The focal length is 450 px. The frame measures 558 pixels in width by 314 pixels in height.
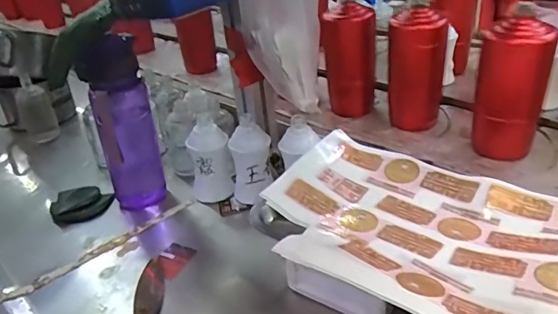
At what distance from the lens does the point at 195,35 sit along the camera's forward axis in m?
0.91

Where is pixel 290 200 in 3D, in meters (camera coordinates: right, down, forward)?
(0.012, 0.048, 0.498)

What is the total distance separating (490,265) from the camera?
400mm

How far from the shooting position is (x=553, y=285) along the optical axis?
1.184 feet

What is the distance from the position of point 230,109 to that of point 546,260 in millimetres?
424

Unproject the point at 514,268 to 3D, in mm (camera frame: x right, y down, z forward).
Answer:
(202, 95, 388)

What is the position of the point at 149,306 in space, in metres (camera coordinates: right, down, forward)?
(-0.127, 0.147, 0.446)

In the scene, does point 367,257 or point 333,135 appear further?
point 333,135

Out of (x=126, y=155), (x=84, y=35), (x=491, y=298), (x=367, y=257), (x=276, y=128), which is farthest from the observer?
(x=276, y=128)

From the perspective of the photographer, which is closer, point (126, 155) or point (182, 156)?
point (126, 155)

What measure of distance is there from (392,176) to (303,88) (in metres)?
0.15

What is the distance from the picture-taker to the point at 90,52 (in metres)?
0.51

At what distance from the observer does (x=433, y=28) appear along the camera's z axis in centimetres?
61.0

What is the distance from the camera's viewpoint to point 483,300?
36.3 centimetres

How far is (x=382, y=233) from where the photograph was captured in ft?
1.50

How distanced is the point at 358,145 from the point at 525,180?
0.665 feet

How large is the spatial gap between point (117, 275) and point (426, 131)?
1.520 ft

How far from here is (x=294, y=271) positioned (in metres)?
0.45

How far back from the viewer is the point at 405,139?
0.65m

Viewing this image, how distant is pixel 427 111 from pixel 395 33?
4.91 inches

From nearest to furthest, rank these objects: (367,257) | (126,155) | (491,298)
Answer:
1. (491,298)
2. (367,257)
3. (126,155)

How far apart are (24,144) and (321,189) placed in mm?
552

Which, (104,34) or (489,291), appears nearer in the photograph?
(489,291)
